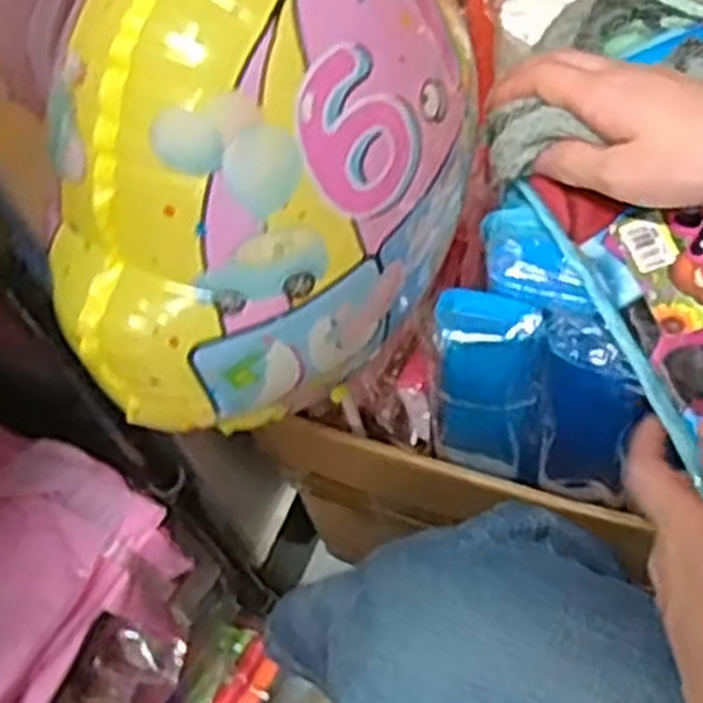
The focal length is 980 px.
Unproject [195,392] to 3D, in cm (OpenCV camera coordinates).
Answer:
(-5.8, 1.5, 37.7)

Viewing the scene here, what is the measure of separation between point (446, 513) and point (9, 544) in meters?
0.265

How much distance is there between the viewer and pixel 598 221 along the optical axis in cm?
43.8

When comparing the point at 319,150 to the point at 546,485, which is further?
the point at 546,485

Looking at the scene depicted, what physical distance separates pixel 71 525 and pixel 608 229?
0.313 meters

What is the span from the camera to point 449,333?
0.452 metres

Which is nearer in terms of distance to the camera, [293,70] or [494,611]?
[293,70]

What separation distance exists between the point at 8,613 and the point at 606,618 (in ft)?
0.955

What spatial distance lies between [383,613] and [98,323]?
16.1 centimetres

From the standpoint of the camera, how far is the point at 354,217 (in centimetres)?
34.8

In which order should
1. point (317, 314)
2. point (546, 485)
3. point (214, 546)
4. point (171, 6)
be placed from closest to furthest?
point (171, 6) → point (317, 314) → point (546, 485) → point (214, 546)

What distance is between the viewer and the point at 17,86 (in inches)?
15.20

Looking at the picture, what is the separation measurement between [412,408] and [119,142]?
0.288 meters

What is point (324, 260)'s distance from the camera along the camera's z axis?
0.351 metres

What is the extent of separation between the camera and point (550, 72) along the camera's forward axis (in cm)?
43.5

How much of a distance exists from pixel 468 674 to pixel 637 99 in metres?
0.242

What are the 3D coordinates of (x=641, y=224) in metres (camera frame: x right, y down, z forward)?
(0.129, -0.056, 0.427)

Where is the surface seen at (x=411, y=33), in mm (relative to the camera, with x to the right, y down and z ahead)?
(21, -114, 348)

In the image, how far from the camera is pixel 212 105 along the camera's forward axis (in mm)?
309

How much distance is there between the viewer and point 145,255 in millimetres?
344

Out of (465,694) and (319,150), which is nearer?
(319,150)

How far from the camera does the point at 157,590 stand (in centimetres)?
55.3

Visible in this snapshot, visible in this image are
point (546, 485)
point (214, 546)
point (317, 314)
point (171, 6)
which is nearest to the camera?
point (171, 6)
